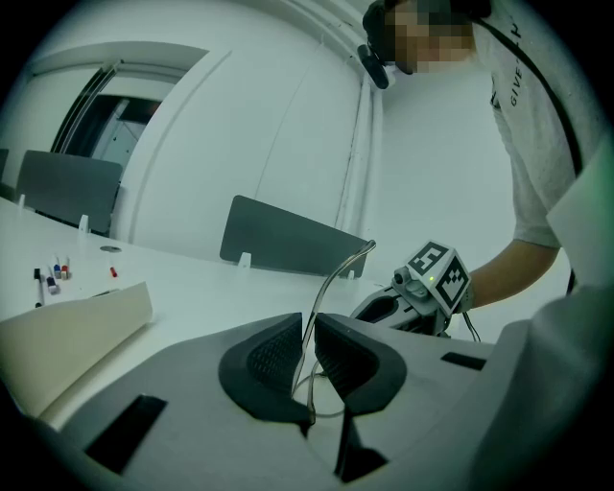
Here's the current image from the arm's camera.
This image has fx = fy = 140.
How much distance lies between the divider panel near [287, 240] and the surface at [431, 318], point to point (centimetres)? Leave out the unit.
=> 53.6
Give me the range from the camera to the surface at [355, 130]. In centimetres, please. Leave out the unit.
=> 94.4
Say whether the divider panel near [287, 240] is located less than 30 cm from the camera that shot this.
=> no
